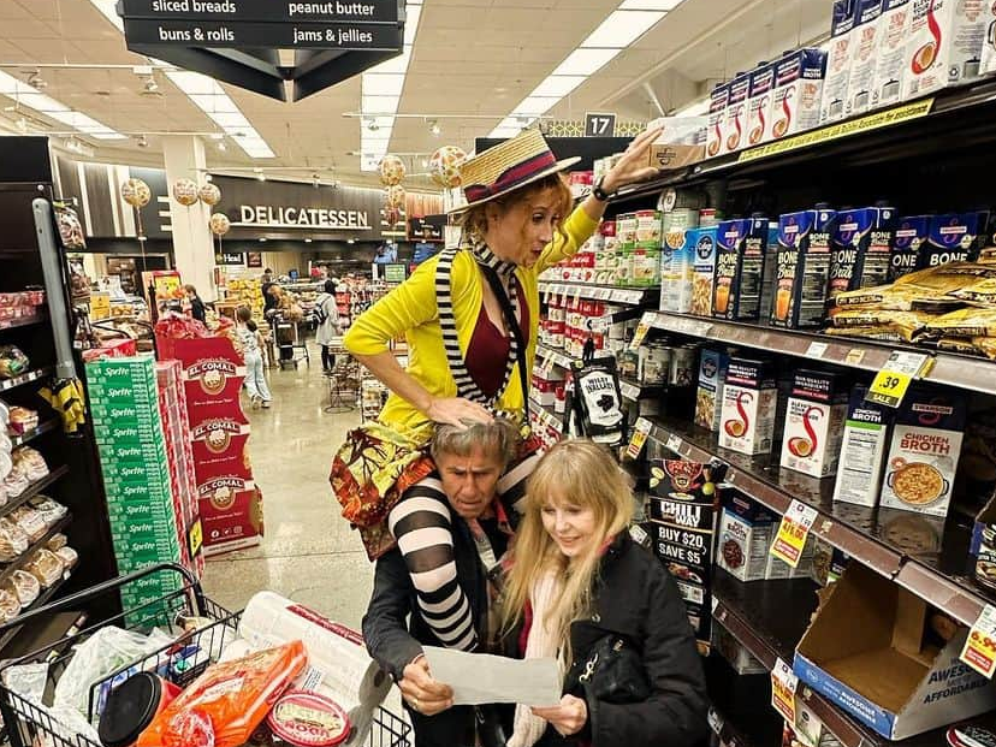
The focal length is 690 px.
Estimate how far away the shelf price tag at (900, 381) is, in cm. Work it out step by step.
Opposite edges: (916, 353), (877, 404)
True size ≈ 11.3 cm
Size in pixels = √((916 - 877)² + (404 - 353)²) = 64 px
Distance from the camera = focal length · true size / size in pixels = 690 · 11.3 / 64 = 121.8 cm
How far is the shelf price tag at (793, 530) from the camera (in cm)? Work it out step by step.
Opposite edges: (803, 503), (782, 562)
True size ≈ 13.4 cm
Size in pixels = √((803 - 782)² + (562 - 503)²) = 63 px
Distance from the camera = focal length · true size / size in pixels = 690 · 13.4 / 63 = 146.8 cm
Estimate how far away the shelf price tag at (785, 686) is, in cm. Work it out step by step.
Opposite edges: (784, 660), (786, 722)
True size ≈ 13.3 cm
Size in pixels = √((786 - 784)² + (722 - 660)²) = 62 px
Distance from the camera = focal length · true size / size in pixels = 690 · 13.3 / 62 = 148.0 cm
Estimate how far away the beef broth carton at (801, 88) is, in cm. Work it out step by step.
Opposite edges: (802, 48), (793, 134)
True size ≈ 20.0 cm
Size in pixels = √((802 - 793)² + (134 - 48)²) = 86 px
Distance from the camera = focal length · true size / size in pixels = 690 · 20.0 / 86 = 160.5 cm
